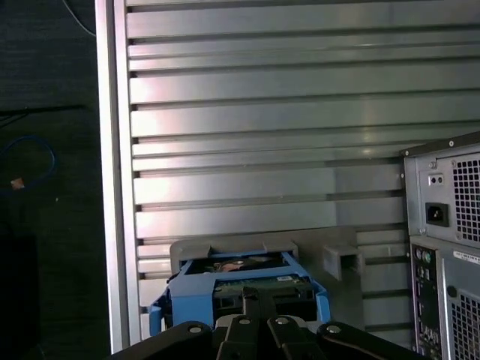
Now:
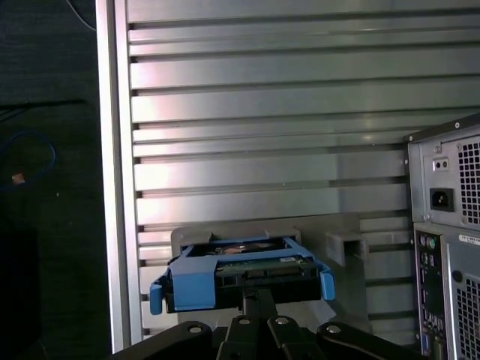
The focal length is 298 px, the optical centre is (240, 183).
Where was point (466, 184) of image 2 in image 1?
[460, 200]
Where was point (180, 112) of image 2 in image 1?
[179, 126]
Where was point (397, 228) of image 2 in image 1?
[394, 241]
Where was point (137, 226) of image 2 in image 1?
[137, 239]
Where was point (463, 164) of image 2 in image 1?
[457, 181]
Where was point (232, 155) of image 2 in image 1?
[231, 169]
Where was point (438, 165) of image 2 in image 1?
[433, 180]
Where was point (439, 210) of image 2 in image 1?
[435, 224]
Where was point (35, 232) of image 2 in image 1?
[34, 237]
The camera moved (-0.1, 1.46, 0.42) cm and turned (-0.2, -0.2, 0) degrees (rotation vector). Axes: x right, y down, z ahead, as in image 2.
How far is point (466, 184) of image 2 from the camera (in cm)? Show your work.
Match in image 1: (460, 200)
Lens distortion: small
With the camera's turn undone = (460, 200) rotated by (0.2, 0.2, 0) degrees = (462, 199)
Disparity in y = 199 - 184 = 15 px
Pixels from centre = 199 - 183 = 16 px
Depth = (focal length × move down - pixels from centre × move ahead) / disparity = (298 × 1.46 - 16 × 0.42) / 15 = (435.08 - 6.72) / 15 = 428.36 / 15 = 28.6 cm
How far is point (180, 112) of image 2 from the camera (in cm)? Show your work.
Match in image 1: (179, 126)
Lens distortion: small
With the camera's turn undone = (179, 126) rotated by (0.2, 0.2, 0) degrees = (180, 125)
Disparity in y = 125 - 112 = 13 px
Pixels from centre = 125 - 183 = -58 px
Depth = (focal length × move down - pixels from centre × move ahead) / disparity = (298 × 1.46 - (-58) × 0.42) / 13 = (435.08 - (-24.36)) / 13 = 459.44 / 13 = 35.3 cm
